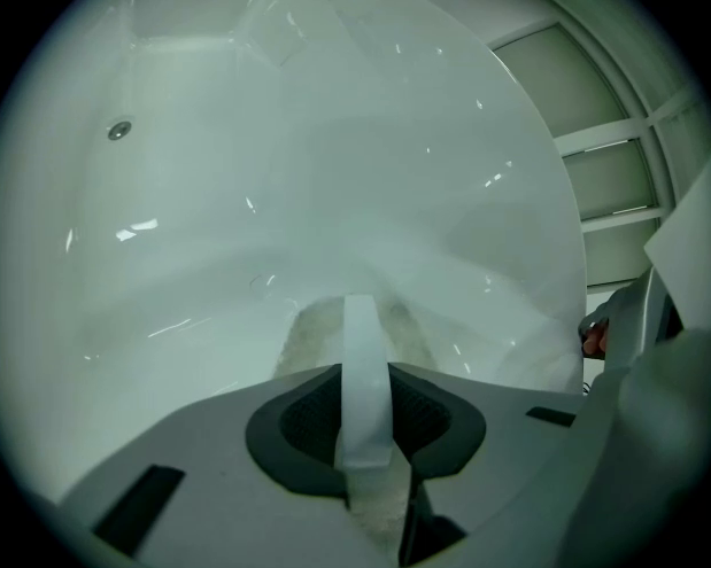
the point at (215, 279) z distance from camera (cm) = 27.3
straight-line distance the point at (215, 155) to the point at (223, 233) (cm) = 19.2
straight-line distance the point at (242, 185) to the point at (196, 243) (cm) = 15.0
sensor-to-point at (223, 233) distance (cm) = 28.7
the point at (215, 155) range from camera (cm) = 26.8
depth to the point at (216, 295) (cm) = 27.0
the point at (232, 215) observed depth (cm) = 29.6
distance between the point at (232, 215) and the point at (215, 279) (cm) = 13.3
